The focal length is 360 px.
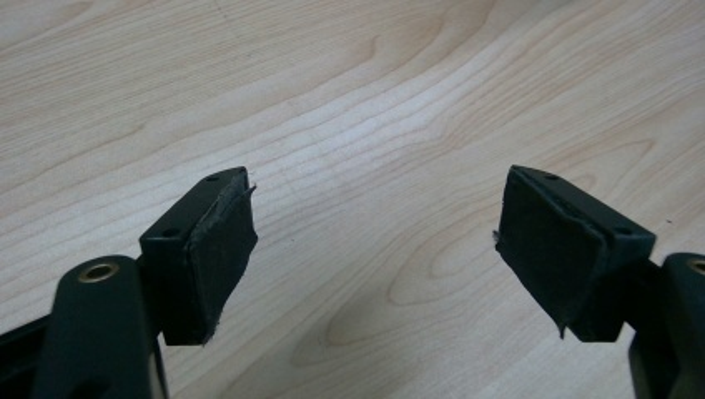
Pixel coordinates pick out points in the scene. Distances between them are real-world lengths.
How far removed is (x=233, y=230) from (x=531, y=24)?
0.766 feet

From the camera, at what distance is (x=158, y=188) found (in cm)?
16.0

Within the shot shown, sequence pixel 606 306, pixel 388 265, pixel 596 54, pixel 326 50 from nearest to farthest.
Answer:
pixel 606 306 → pixel 388 265 → pixel 326 50 → pixel 596 54

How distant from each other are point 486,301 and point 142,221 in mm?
151

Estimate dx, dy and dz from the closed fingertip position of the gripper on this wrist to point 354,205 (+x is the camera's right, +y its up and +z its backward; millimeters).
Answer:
(-4, -7, -58)

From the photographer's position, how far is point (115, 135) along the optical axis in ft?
0.556

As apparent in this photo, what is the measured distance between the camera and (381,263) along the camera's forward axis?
0.511 ft

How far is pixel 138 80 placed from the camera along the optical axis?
18.3 centimetres

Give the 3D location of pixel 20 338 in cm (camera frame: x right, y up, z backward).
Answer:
(-5.7, -2.4, -6.2)

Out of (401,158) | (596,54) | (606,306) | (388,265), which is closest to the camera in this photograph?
(606,306)

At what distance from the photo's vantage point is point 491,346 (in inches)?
5.74

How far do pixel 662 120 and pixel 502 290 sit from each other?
150 mm

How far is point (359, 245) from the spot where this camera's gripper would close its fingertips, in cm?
5.6

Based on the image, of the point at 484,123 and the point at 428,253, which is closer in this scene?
the point at 428,253

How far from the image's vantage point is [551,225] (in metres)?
0.083

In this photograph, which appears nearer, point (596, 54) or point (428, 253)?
point (428, 253)

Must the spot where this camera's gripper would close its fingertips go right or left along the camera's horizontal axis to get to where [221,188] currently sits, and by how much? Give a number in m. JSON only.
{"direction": "left", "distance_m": 0.038}

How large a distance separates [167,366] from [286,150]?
102 mm

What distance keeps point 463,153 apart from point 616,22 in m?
0.162

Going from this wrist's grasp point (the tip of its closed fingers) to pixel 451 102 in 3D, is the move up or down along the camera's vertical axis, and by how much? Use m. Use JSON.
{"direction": "up", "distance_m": 0.049}

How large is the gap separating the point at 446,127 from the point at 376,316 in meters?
0.103

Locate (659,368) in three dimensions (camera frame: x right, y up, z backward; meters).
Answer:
(0.054, -0.030, -0.063)

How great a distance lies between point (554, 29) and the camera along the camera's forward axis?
0.754 feet

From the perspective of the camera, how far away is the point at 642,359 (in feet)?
0.219

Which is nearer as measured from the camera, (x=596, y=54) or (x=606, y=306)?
(x=606, y=306)

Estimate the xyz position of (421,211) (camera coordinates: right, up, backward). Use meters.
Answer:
(0.032, -0.006, -0.168)

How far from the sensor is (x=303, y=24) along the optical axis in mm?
210
